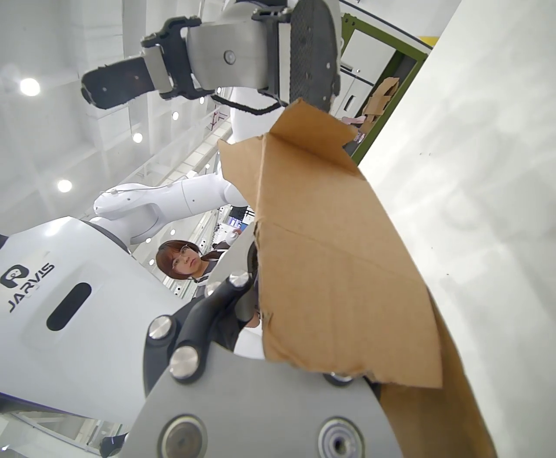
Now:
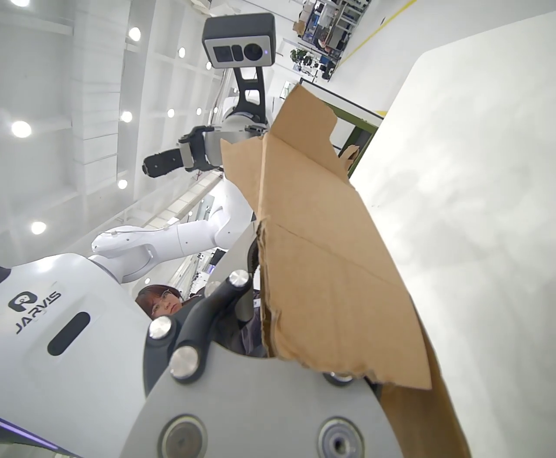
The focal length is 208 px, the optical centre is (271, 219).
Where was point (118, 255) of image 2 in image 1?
[121, 216]
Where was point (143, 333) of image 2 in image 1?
[152, 300]
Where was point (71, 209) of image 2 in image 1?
[92, 166]
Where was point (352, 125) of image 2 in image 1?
[392, 49]
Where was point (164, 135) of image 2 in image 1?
hidden
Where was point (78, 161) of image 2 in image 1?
[91, 116]
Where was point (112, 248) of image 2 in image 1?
[114, 209]
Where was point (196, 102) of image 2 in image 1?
hidden
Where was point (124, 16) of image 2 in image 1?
out of view
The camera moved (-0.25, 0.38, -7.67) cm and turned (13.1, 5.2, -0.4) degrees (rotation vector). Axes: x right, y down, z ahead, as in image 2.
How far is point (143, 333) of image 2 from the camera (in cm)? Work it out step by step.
In image 1: (152, 300)
Lens distortion: small
Corrected for the turn = (152, 300) rotated by (-13.1, -5.2, 0.4) degrees = (106, 368)
Disparity in x = 106 - 143 = -37 px
Pixels from centre = 106 - 271 = -165 px
Depth = (focal length * move right - pixels from centre * move ahead) / disparity = (208 * (-0.25) - (-165) * (-7.67)) / (-37) = (-52 - 1265.55) / (-37) = -1317.55 / (-37) = 35.6 cm
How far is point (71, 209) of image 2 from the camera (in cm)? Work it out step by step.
In image 1: (92, 166)
Lens distortion: too large to triangulate
Depth: about 381.2 cm
